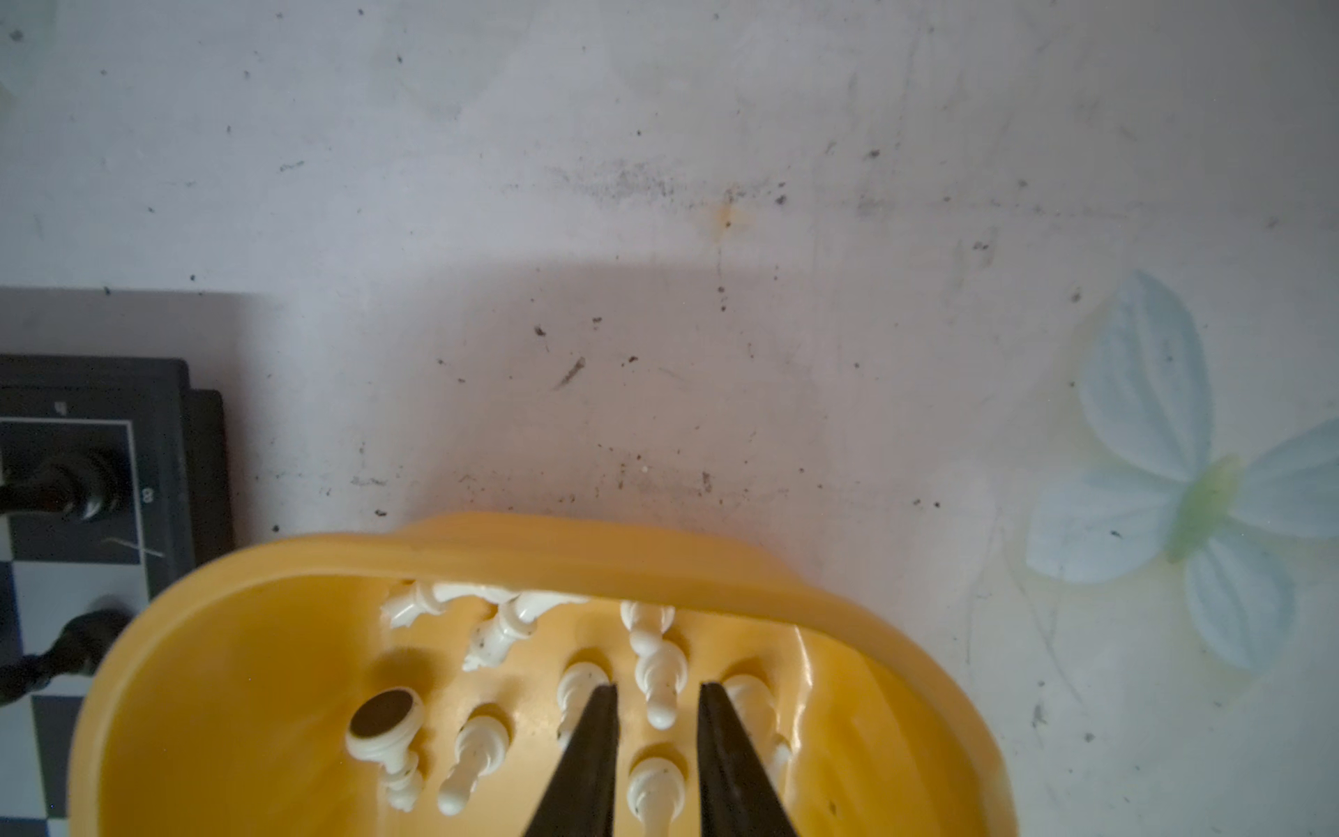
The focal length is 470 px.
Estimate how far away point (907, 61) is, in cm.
12.5
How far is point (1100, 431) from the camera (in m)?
0.135
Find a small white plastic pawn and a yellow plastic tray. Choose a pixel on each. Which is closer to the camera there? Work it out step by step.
Small white plastic pawn: at (662, 669), depth ≈ 13.4 cm
Yellow plastic tray: at (234, 681), depth ≈ 10.0 cm
Comparison: 10.0 < 13.4
Answer: yellow plastic tray
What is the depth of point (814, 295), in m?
0.132
